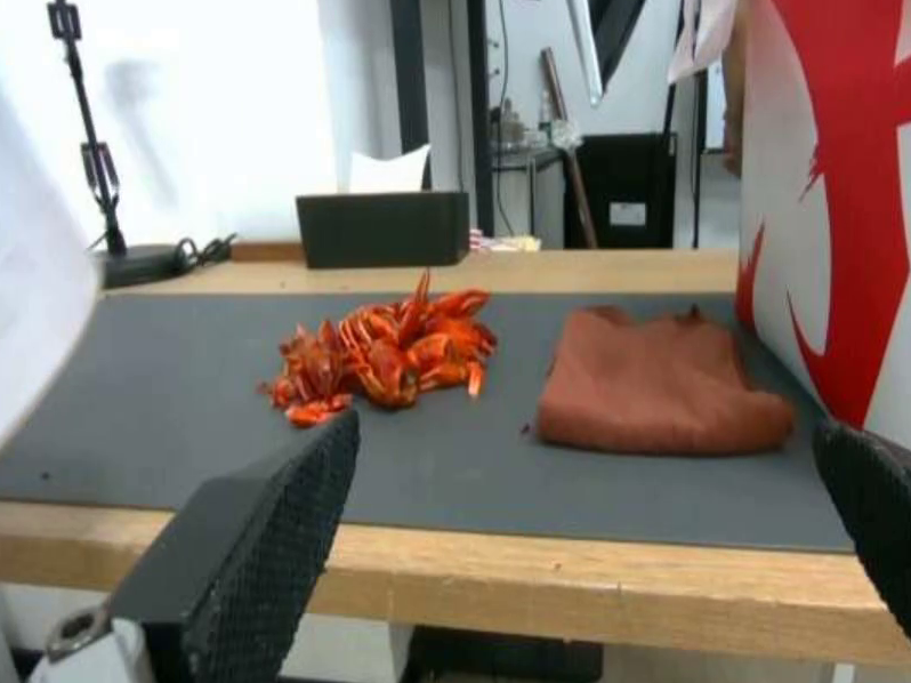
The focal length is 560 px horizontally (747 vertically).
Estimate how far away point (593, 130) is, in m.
2.850
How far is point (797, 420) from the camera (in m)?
0.353
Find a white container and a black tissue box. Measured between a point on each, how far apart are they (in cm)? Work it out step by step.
White container: pixel (910, 279), depth ~ 25.4 cm
Black tissue box: pixel (404, 227), depth ~ 82.3 cm
Difference in the image plane ~ 39.6 cm
Depth difference = 82.3 - 25.4 = 56.9 cm
Total distance = sqrt(difference in the image plane**2 + depth difference**2) = sqrt(39.6**2 + 56.9**2) = 69.3 cm
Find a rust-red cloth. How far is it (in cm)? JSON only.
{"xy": [659, 387], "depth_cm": 36.8}
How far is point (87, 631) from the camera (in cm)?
6.6
